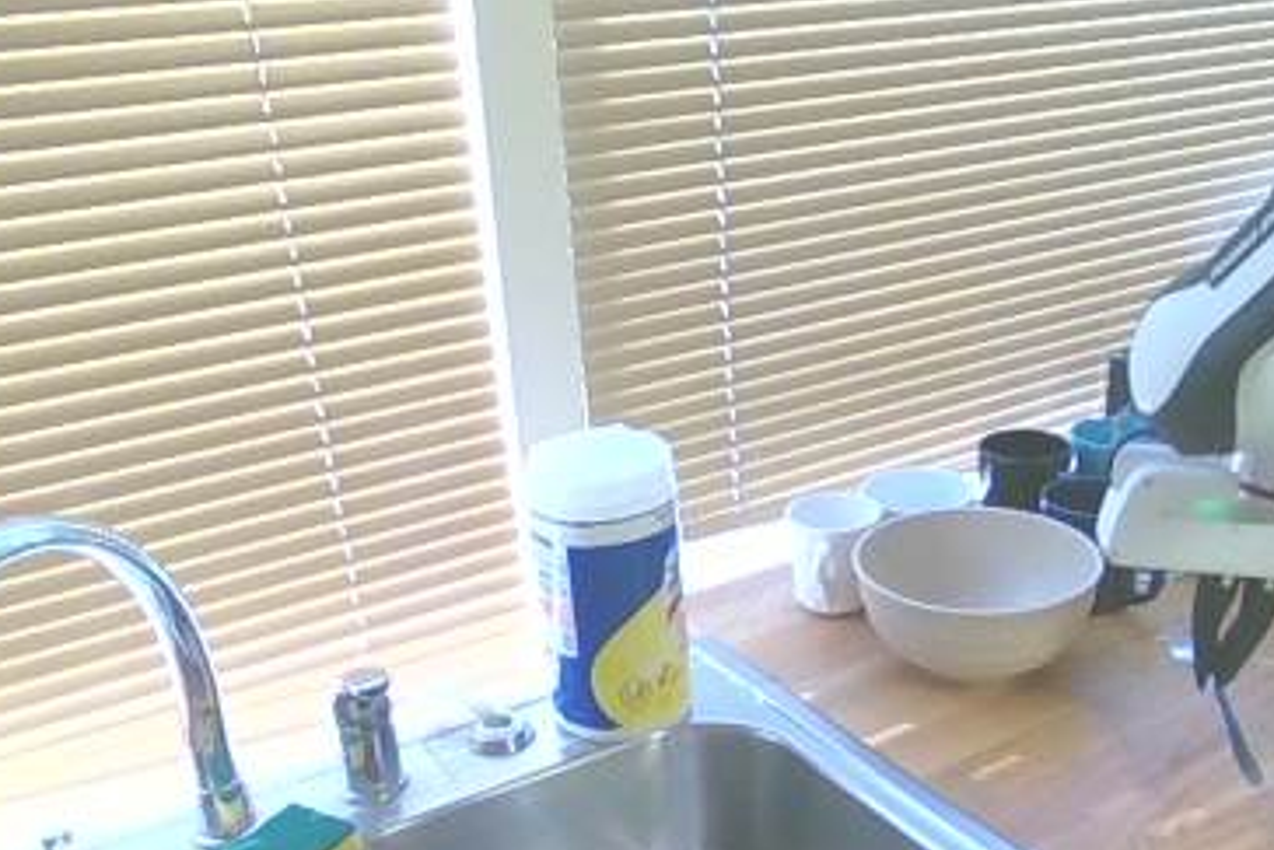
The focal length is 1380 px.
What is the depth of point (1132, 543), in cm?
88.4
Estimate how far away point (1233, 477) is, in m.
0.856
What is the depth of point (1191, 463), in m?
0.862
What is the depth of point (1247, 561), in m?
0.883
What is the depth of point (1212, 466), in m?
0.859
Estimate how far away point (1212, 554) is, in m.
0.882
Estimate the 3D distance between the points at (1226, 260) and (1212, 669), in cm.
36.3
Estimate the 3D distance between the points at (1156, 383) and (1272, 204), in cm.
11.5
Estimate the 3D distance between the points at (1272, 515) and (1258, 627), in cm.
8.8
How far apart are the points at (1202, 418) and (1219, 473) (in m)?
0.164
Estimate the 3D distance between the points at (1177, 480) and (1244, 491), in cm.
4.0
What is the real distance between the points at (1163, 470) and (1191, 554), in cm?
6.5
